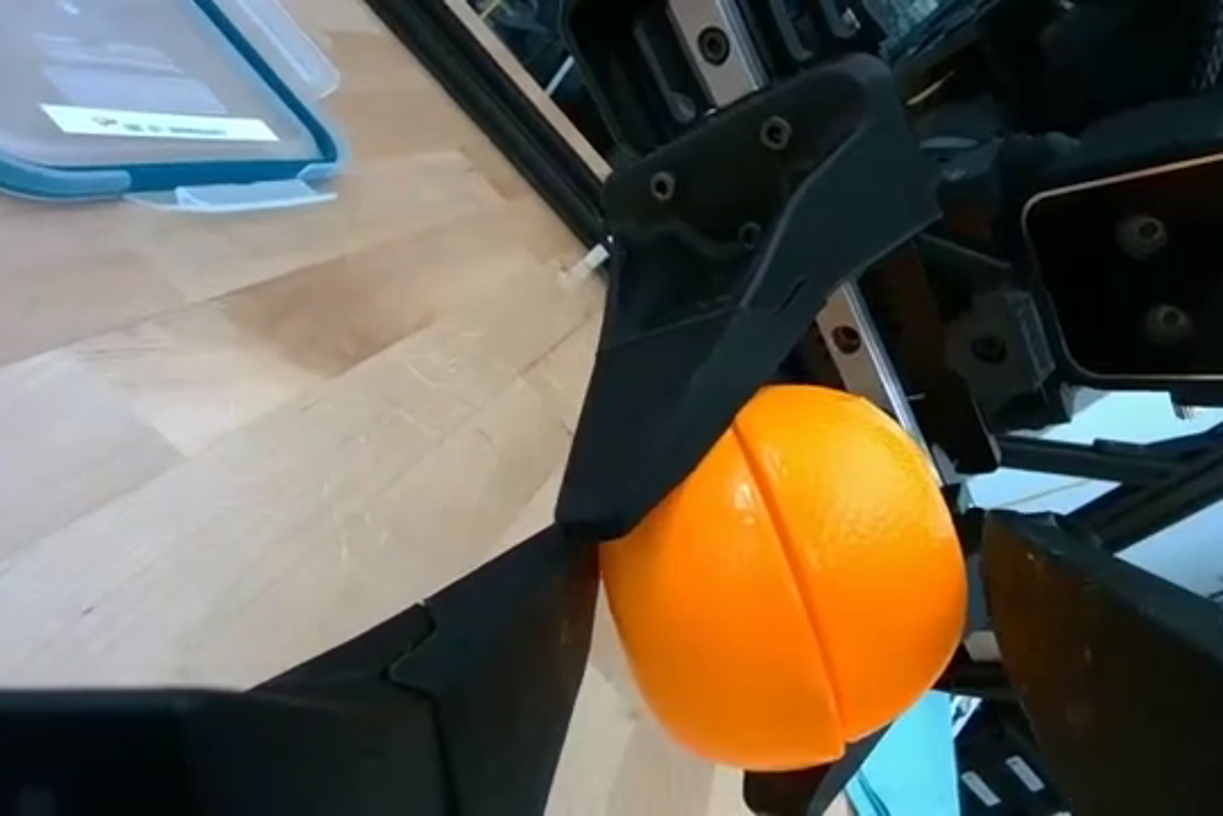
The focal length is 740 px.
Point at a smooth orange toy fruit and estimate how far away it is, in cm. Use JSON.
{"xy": [784, 576], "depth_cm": 9.2}
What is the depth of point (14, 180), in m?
0.232
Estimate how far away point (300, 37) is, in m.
0.399
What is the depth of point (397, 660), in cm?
6.1
